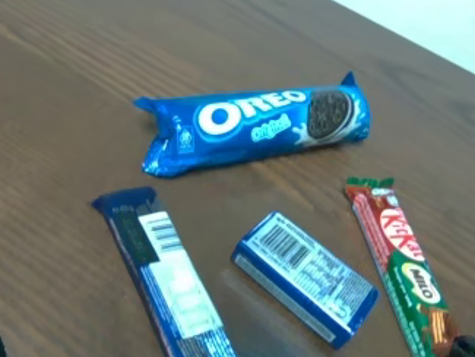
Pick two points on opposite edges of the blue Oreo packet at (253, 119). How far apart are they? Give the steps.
Physical size ≈ 4.5 cm
Endpoints: (250, 91), (258, 158)
Apparent size = sqrt((258 - 250)^2 + (158 - 91)^2) = 67 px
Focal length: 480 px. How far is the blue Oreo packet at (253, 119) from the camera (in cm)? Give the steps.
Depth = focal length * physical size / apparent size = 480 * 4.5 / 67 = 32.2 cm
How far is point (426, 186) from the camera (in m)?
0.380
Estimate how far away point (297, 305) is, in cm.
25.4
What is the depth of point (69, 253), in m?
0.248
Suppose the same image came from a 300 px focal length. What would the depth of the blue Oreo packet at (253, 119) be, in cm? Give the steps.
Depth = focal length * physical size / apparent size = 300 * 4.5 / 67 = 20.1 cm
